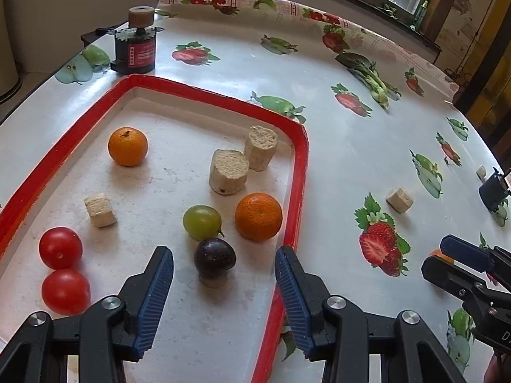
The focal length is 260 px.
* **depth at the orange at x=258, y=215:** 183 millimeters
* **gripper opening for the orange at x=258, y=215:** 35 millimeters
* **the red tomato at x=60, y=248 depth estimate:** 140 millimeters
